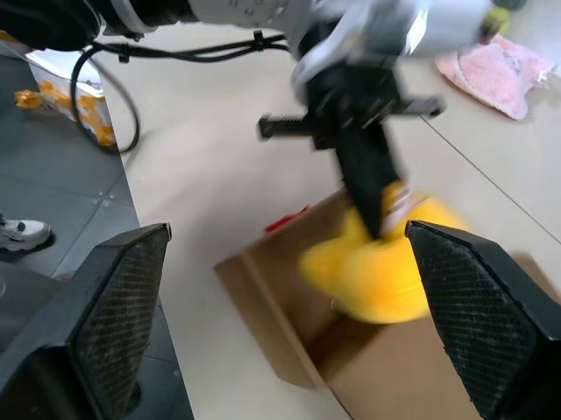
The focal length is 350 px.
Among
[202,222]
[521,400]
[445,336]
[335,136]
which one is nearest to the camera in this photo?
[521,400]

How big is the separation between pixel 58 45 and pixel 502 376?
0.280 m

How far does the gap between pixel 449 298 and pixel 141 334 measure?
0.073 meters

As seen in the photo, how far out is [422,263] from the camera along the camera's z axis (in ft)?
0.322

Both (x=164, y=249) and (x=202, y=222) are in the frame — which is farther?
(x=202, y=222)

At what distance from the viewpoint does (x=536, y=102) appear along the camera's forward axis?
566mm

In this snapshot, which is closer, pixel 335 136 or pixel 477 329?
pixel 477 329

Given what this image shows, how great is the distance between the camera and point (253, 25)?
23.2 centimetres

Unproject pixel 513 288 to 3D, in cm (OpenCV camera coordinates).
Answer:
(4.4, 1.5, 6.4)

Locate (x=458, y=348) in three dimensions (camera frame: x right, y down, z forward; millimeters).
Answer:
(42, 32, 78)

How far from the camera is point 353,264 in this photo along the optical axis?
18.7 centimetres

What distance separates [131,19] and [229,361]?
24.4 cm

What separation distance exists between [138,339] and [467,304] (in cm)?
7.3

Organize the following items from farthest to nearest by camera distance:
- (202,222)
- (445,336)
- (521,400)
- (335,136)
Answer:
(202,222), (335,136), (445,336), (521,400)

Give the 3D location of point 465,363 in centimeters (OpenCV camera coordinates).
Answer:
(4.2, 3.5, 7.5)

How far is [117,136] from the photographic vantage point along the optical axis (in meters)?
0.374

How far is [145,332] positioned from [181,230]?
9.12 inches

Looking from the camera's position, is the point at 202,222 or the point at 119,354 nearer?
the point at 119,354

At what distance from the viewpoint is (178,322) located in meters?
0.254

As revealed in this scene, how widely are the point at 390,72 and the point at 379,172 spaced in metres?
0.058

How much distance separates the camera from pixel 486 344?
0.224 feet

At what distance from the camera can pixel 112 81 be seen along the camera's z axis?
0.427 metres

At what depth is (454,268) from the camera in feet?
0.261
